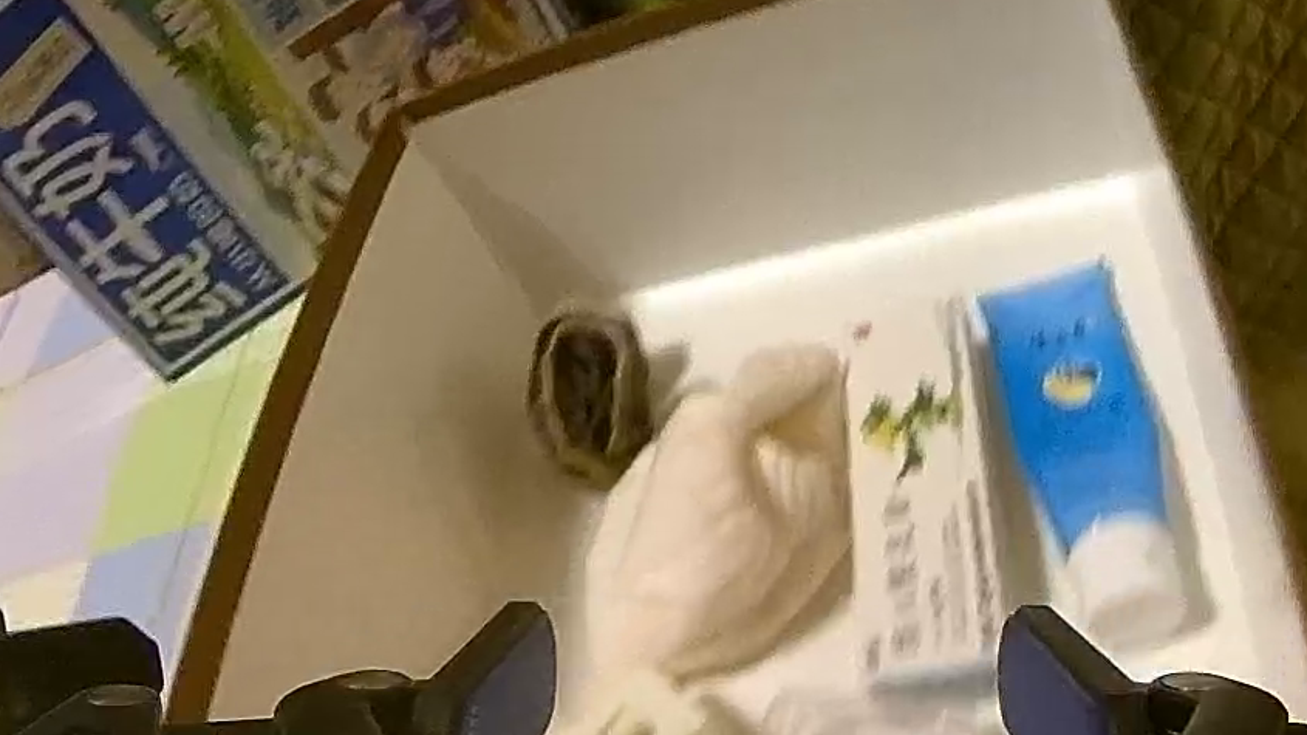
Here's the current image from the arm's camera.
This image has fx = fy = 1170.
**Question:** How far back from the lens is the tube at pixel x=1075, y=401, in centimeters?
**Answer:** Around 34.3 cm.

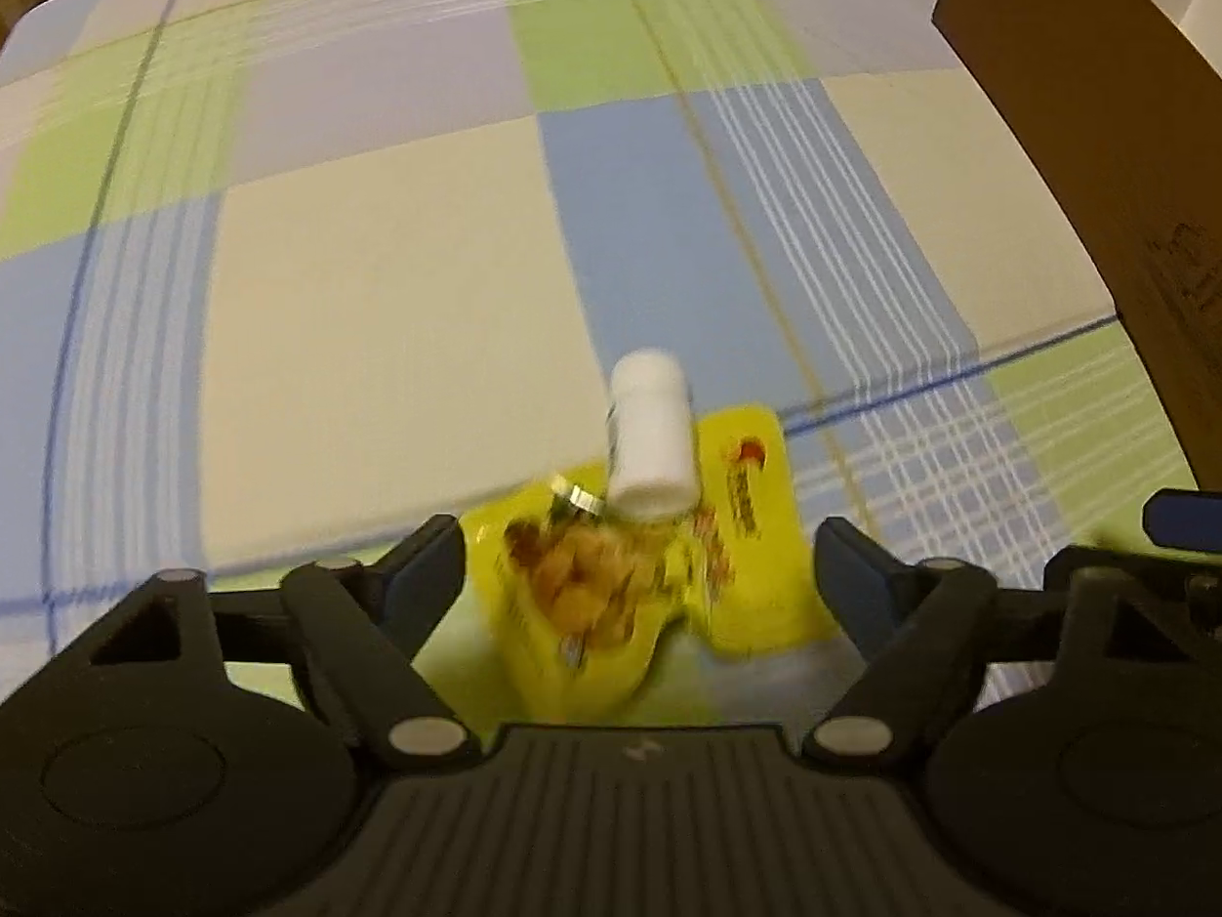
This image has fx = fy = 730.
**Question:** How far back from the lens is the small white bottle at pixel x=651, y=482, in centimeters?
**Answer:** Around 20.2 cm.

